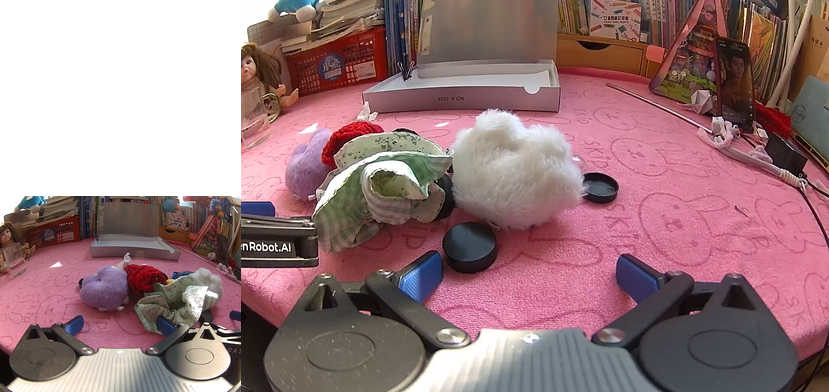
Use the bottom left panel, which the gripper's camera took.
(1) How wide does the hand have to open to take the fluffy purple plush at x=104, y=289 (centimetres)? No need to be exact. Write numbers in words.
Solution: Eight centimetres.
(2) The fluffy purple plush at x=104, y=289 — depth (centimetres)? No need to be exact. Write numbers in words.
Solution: Sixteen centimetres.
